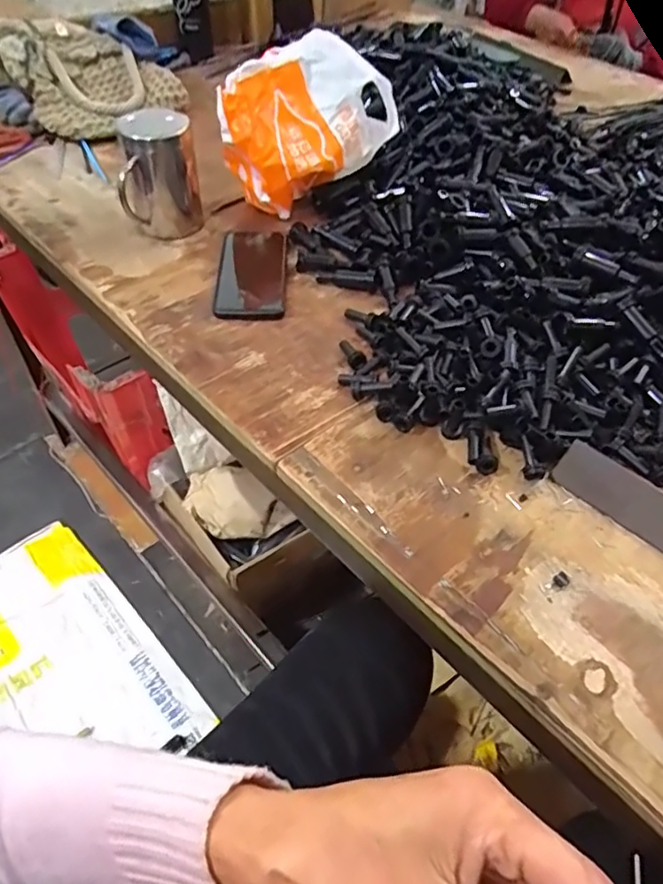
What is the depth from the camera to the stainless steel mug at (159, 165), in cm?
68.0
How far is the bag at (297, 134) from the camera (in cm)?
69.6
